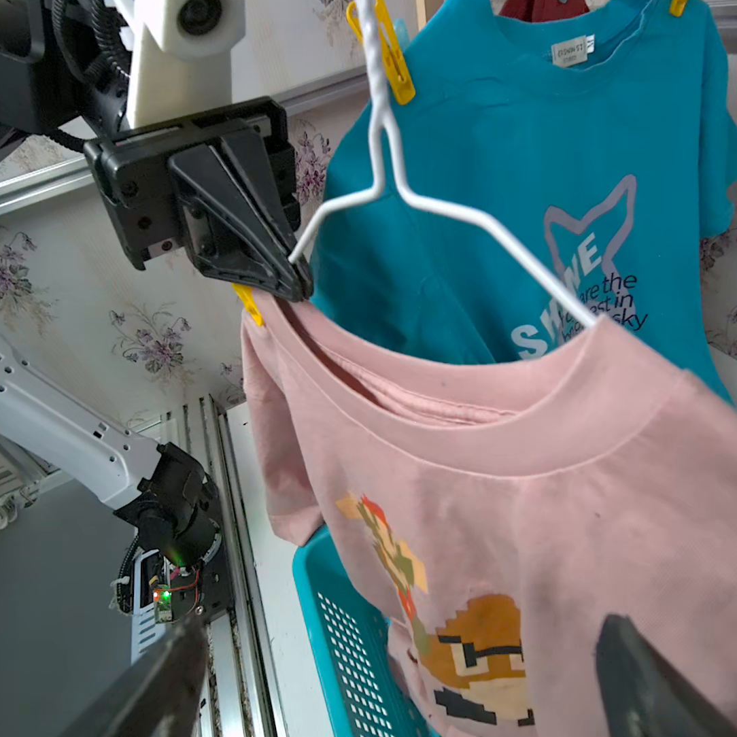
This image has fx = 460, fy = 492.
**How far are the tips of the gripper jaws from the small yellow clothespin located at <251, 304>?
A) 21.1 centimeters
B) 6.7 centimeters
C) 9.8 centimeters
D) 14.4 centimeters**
A

